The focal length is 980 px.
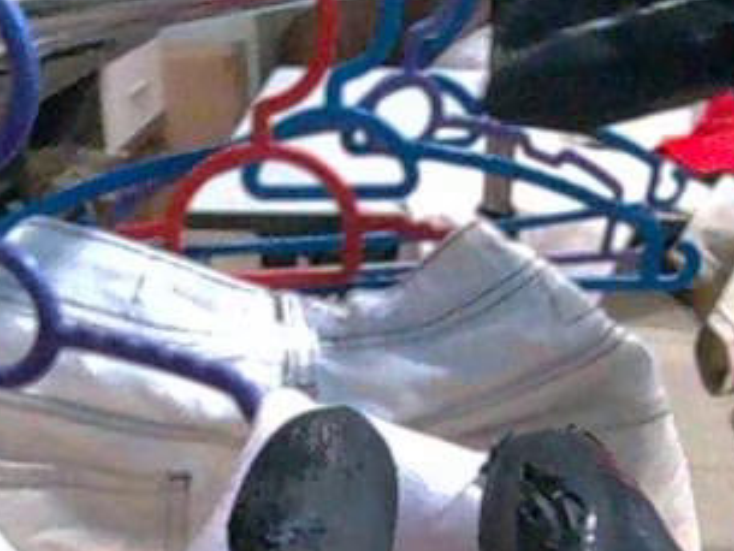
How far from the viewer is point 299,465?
0.082 m

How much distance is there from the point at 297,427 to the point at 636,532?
0.032 metres

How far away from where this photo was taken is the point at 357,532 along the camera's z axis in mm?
75

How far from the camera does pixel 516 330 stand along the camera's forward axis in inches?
13.22

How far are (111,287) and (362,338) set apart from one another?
0.088 meters

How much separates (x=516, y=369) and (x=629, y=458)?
4.8 cm

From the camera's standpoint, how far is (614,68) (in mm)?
281

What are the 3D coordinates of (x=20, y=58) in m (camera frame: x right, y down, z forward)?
(-0.079, -0.049, 0.228)

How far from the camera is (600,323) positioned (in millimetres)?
330

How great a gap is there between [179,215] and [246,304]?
0.145 feet

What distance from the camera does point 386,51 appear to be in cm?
37.9

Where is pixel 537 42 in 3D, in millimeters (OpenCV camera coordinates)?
(51, -69, 301)

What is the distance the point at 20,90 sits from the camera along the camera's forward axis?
0.232 metres

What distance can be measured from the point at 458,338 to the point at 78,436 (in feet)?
0.435

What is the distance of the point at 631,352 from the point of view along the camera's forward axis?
326mm

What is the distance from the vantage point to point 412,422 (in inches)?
13.04

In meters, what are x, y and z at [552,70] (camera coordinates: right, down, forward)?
(0.053, -0.057, 0.286)
